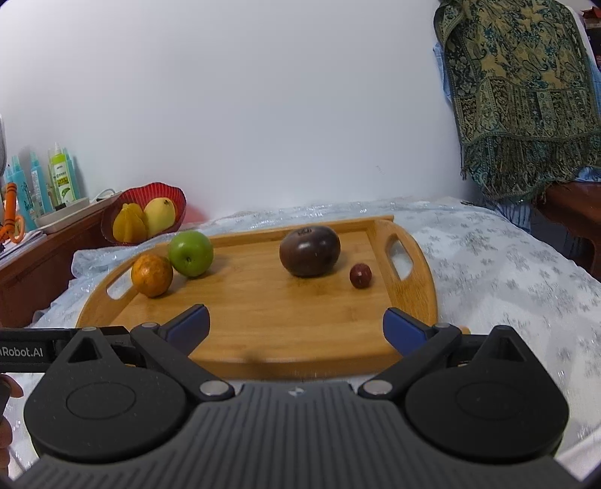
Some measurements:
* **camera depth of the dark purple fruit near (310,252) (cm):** 28.8
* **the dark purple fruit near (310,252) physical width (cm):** 6.6
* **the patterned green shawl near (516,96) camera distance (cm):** 46.1
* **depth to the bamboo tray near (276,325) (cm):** 23.8
